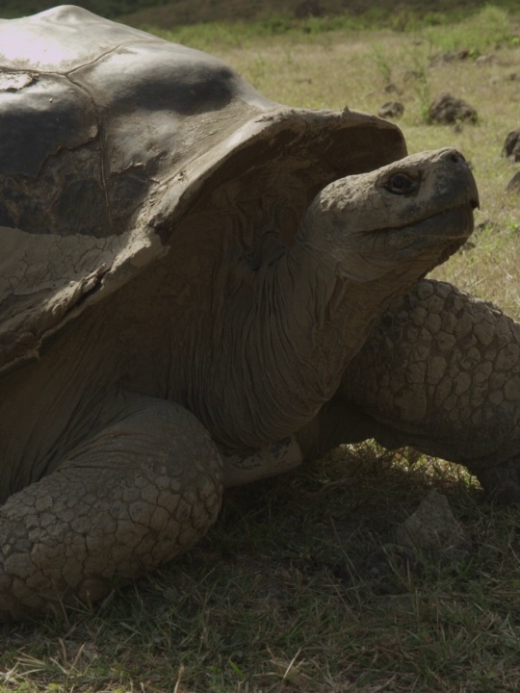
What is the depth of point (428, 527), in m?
2.490
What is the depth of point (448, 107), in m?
8.273
